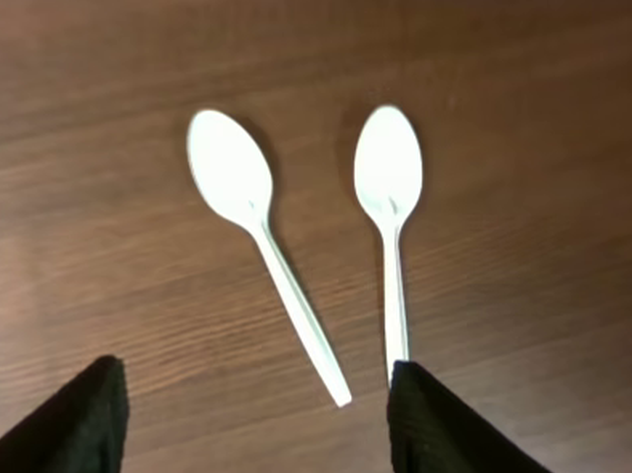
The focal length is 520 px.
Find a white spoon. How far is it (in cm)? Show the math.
Position in the image: (226, 159)
Edge pixels: (200, 111), (346, 402)
Apparent size = √((346 − 200)² + (402 − 111)²) = 326 px
True size ≈ 17.0 cm
Depth = focal length × true size / apparent size = 520 × 17.0 / 326 = 27.1 cm
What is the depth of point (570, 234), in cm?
29.5
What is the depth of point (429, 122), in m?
0.30
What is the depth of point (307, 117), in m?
0.29
